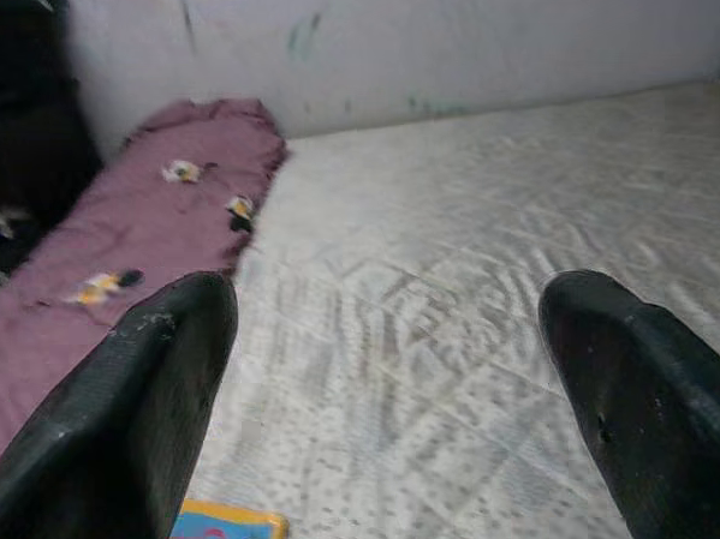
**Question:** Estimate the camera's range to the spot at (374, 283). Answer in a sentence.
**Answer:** The spot at (374, 283) lies at roughly 750 mm from the camera.

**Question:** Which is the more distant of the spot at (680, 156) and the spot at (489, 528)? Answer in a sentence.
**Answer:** Of the pair the spot at (680, 156) and the spot at (489, 528), the one farther out is the spot at (680, 156).

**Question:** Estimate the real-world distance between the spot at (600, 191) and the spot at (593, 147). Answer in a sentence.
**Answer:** As the crow flies, the spot at (600, 191) to the spot at (593, 147) is 216 mm.

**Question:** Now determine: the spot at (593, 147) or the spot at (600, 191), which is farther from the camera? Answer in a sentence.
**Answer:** Of the spot at (593, 147) and the spot at (600, 191), the one sitting further away is the spot at (593, 147).

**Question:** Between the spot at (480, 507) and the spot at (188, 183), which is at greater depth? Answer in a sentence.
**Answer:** Of the spot at (480, 507) and the spot at (188, 183), the camera is farther from the spot at (188, 183).

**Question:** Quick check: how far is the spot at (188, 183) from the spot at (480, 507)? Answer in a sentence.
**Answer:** A string stretched from the spot at (188, 183) to the spot at (480, 507) would measure 966 mm.

